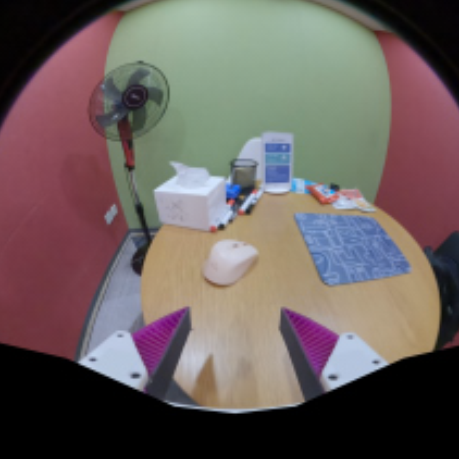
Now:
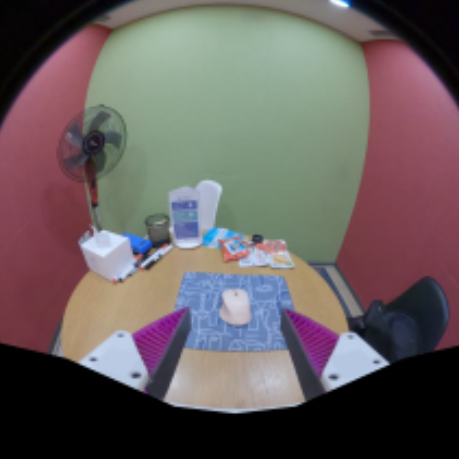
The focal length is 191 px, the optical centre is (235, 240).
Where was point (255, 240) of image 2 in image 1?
[334, 188]
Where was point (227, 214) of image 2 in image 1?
hidden
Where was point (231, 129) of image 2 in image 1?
[273, 92]
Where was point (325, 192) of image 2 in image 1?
[359, 155]
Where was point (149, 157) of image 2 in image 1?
[186, 119]
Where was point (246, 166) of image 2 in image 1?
[289, 127]
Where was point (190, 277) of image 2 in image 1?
[302, 218]
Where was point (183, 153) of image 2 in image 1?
[225, 113]
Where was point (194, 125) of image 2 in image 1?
[235, 86]
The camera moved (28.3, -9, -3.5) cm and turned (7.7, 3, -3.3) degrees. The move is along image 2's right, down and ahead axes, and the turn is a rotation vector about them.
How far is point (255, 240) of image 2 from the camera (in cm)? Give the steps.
Match in image 1: (334, 188)
Lens distortion: too large to triangulate
Estimated depth ≈ 72.3 cm
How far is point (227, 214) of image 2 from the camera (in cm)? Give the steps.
Match in image 1: hidden, so can't triangulate
Estimated depth ≈ 149.0 cm
